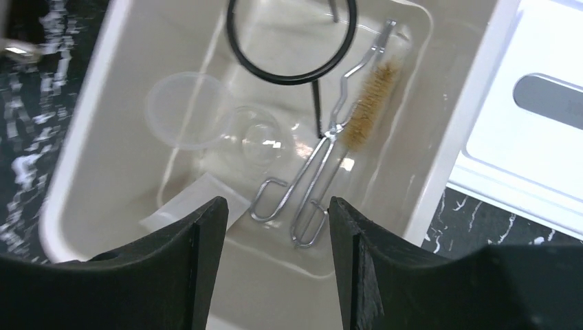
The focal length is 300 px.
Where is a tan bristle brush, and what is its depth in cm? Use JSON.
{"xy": [379, 84], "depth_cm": 28.6}
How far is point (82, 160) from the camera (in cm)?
17.8
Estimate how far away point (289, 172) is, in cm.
30.9
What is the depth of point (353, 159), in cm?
30.1
